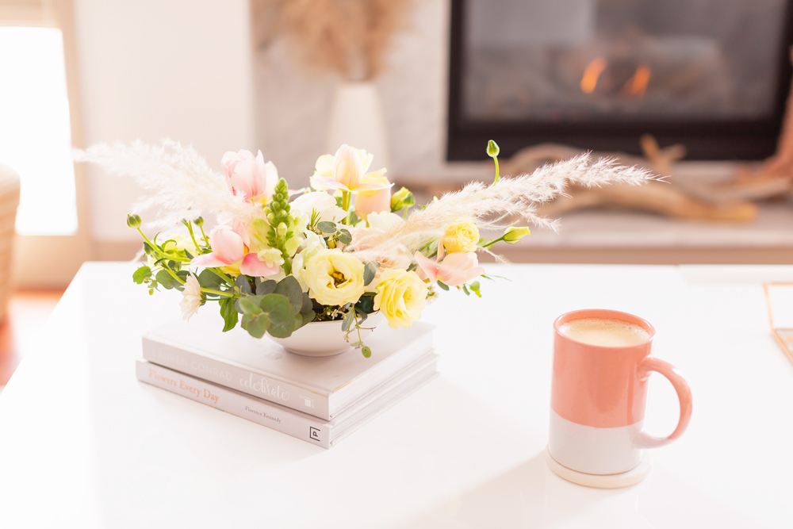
Question: Does a 30 cm opening suffice to grasp the white vase in background at (358, 121) across its width? Return a boolean.
Answer: true

Question: Give me the width of the pink and white mug, please. Give it in cm.
Answer: 11.8 cm

Question: Before I go further, how long is the white coaster in cm?
Answer: 8.1 cm

